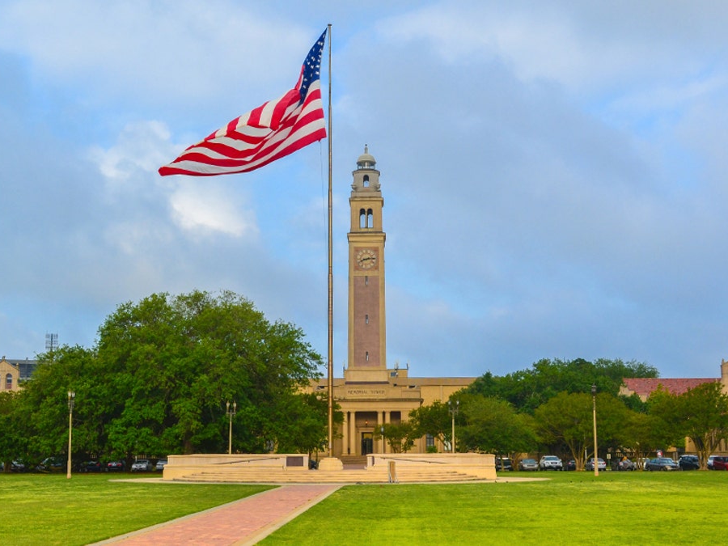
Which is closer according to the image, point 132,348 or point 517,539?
point 517,539

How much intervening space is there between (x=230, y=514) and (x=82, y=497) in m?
9.65

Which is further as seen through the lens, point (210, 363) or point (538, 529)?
point (210, 363)

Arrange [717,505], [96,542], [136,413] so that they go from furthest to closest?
[136,413]
[717,505]
[96,542]

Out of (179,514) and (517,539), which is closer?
(517,539)

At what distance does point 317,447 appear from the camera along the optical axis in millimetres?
66697

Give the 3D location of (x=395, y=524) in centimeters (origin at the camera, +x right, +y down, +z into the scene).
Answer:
(69, 563, 2034)

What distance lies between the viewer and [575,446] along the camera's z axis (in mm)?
80240

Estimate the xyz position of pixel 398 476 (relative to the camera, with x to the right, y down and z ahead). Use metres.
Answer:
(1.64, 9.73, 43.57)

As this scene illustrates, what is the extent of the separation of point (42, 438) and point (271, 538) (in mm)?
45825

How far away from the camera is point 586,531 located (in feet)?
61.7

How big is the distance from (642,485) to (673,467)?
114ft

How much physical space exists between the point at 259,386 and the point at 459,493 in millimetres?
33834

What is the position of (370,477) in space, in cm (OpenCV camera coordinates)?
(28, 960, 4261)

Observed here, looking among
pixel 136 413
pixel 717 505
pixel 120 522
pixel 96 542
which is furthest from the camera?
pixel 136 413

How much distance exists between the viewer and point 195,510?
80.3ft

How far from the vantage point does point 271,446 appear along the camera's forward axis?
228 ft

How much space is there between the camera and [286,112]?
113 ft

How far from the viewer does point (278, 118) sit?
111 feet

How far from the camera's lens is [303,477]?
42767 mm

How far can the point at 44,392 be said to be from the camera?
2404 inches

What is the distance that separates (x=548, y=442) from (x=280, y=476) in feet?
136

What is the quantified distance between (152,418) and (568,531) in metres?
43.2
